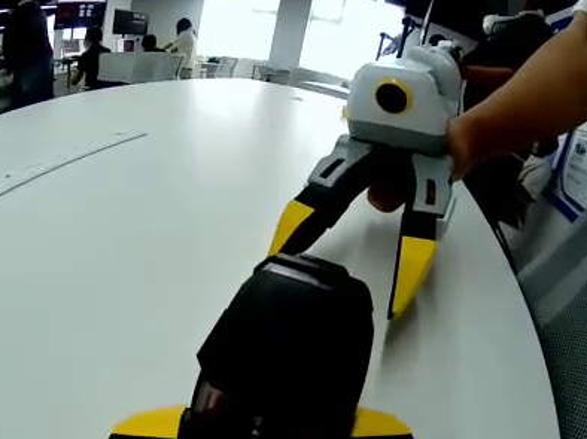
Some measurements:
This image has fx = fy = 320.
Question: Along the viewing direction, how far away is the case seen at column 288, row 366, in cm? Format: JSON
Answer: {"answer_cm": 6.7}

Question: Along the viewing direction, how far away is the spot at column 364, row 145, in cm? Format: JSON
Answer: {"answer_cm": 24.2}

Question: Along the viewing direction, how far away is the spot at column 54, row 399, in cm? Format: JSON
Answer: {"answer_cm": 9.6}

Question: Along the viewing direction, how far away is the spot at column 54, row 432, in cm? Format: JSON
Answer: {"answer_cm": 8.2}

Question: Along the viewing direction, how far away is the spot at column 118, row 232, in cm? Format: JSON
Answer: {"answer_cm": 22.0}

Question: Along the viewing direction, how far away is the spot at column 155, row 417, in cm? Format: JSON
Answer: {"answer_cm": 8.0}

